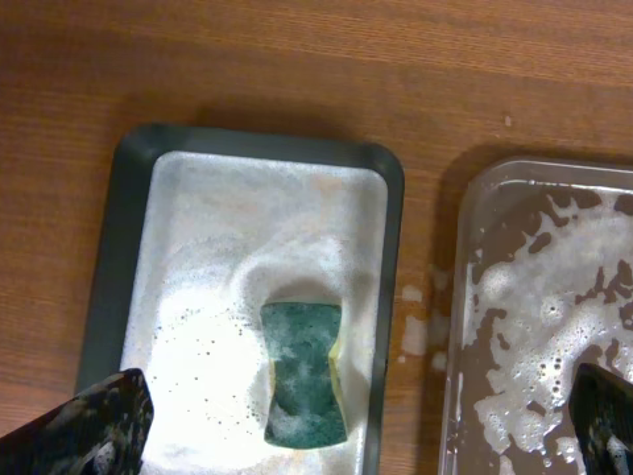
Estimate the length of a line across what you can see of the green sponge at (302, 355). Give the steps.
True size ≈ 8.8 cm
Endpoints: (301, 302), (306, 447)
Size in the image = √((306 - 301)² + (447 - 302)²) = 145 px
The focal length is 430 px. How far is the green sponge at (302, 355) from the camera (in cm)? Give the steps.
Distance from the camera = focal length × true size / size in the image = 430 × 8.8 / 145 = 26.1 cm
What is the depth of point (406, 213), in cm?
31.3
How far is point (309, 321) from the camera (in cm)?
26.8
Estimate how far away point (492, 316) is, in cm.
30.1
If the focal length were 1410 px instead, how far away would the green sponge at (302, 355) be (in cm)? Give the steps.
Distance from the camera = focal length × true size / size in the image = 1410 × 8.8 / 145 = 85.6 cm
